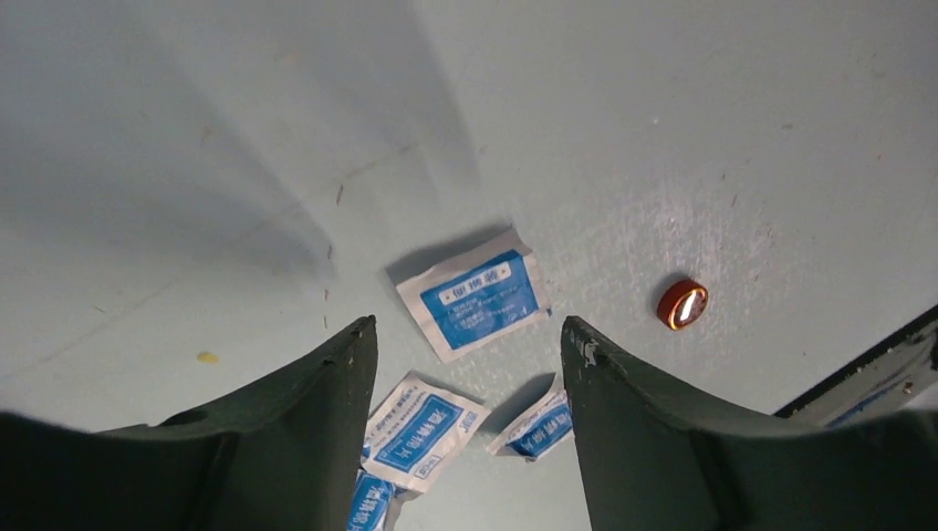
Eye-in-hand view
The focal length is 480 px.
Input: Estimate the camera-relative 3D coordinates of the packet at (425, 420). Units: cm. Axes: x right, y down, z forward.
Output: [-2.0, 6.5, 20.1]
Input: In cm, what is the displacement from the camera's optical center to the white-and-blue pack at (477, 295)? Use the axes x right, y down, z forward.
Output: [0.2, 1.1, 17.6]
